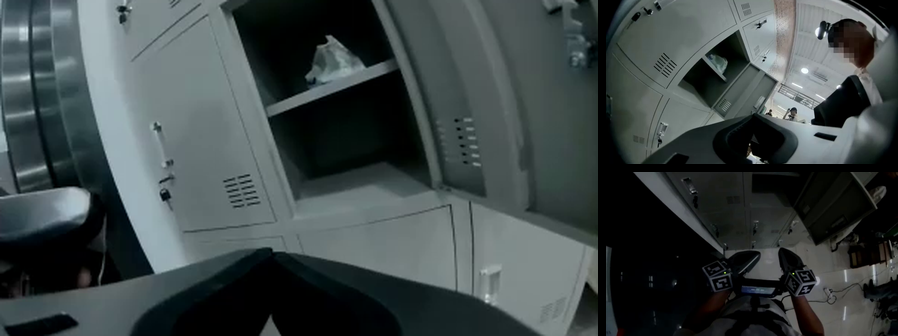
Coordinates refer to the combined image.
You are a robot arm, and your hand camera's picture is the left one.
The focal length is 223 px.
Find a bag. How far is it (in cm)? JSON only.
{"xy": [333, 60], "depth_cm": 39.9}
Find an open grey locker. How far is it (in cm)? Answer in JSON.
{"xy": [325, 115], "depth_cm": 74.6}
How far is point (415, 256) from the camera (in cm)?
32.2
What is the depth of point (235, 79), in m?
0.396
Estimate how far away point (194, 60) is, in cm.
42.3
